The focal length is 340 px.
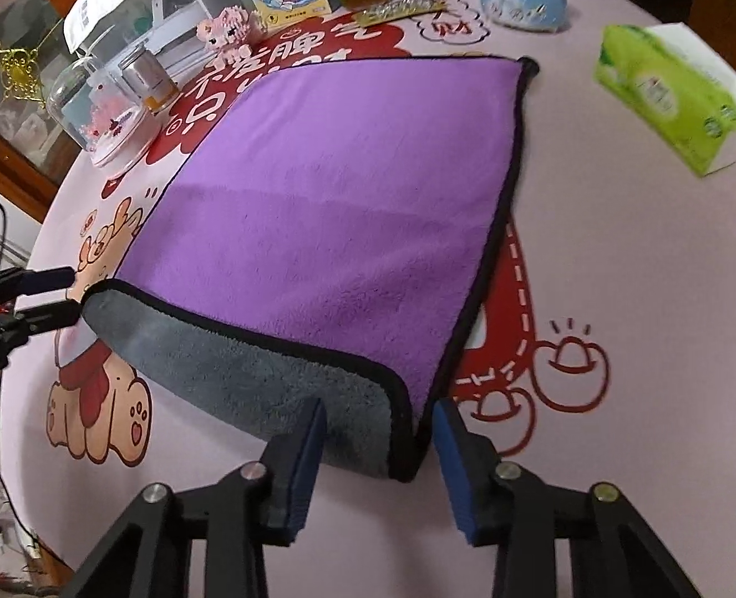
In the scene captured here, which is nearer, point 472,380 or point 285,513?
point 285,513

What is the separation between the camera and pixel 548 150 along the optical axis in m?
0.19

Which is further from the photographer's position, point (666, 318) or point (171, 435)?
point (171, 435)

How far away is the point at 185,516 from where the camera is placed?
0.06 metres

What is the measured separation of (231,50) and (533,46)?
1.293ft

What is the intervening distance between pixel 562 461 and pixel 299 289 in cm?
16.2

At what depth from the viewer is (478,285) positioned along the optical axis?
16.3 centimetres

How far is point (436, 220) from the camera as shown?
18.2 centimetres

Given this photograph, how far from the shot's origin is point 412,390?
0.15 m

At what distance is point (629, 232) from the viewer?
0.507 ft

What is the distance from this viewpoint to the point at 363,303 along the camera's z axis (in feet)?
0.57

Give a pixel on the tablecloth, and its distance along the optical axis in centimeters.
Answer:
[655, 297], 13.8 centimeters

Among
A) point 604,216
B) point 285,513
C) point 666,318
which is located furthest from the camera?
point 604,216

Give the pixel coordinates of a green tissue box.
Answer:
[671,97]

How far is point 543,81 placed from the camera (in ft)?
0.71

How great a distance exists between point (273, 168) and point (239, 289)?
3.89 inches

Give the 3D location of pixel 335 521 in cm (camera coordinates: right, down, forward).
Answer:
(-1.7, 10.7, 13.9)

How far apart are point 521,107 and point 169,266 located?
28.7cm

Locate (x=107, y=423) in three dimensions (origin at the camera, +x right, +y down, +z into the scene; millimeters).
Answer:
(-207, 94, 196)
